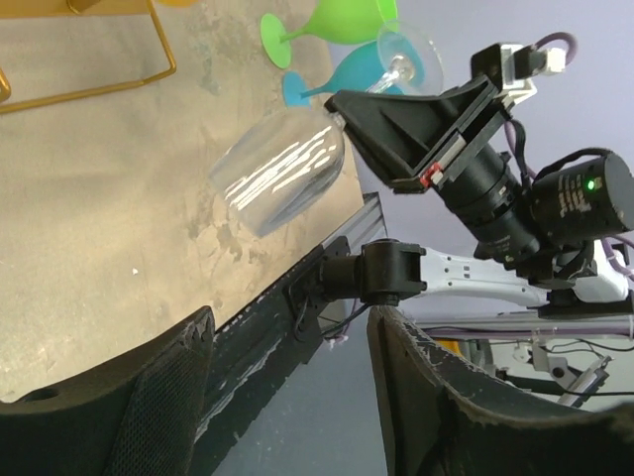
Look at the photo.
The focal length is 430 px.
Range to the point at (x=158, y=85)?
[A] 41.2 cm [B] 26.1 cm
[A]
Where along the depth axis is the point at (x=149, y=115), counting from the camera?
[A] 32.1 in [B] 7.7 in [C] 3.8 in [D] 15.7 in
[D]
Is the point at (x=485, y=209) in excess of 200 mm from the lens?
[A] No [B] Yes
[B]
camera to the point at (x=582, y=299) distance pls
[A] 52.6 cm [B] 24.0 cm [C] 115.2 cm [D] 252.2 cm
[A]
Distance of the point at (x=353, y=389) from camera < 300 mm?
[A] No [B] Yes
[A]
